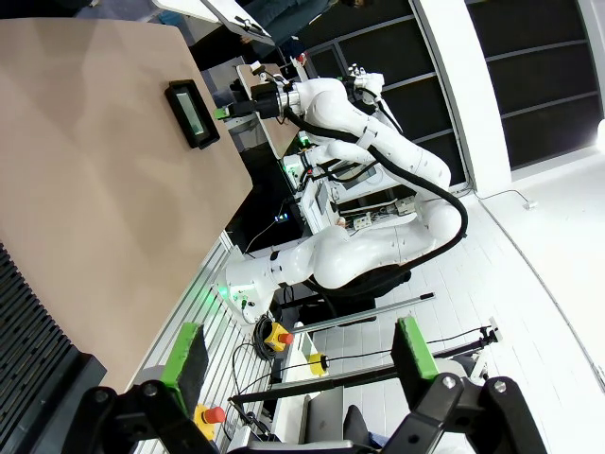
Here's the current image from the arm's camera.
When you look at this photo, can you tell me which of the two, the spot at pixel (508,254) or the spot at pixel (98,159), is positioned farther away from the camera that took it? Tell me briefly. The spot at pixel (508,254) sits farther back.
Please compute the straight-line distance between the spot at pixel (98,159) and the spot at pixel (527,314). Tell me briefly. roughly 3.31 m
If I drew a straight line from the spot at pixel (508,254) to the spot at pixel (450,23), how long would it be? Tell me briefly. It comes to 2.94 m.
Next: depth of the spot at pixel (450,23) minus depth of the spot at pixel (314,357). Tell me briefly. I'd say 2.14 m.
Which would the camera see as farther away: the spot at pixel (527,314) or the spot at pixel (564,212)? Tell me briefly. Probably the spot at pixel (564,212).
